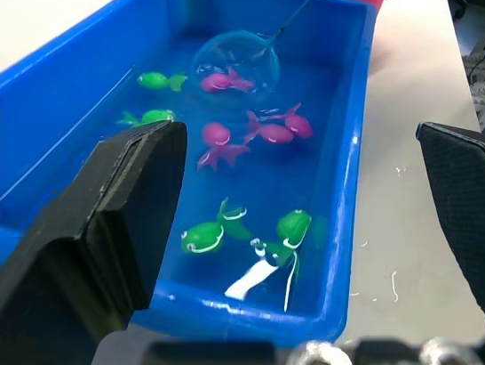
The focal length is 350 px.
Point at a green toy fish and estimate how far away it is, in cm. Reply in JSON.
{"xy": [153, 80], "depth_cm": 27.2}
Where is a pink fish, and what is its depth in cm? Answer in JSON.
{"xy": [216, 82], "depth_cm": 28.2}
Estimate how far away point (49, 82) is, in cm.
19.4
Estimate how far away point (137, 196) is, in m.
0.063
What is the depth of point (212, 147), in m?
0.241
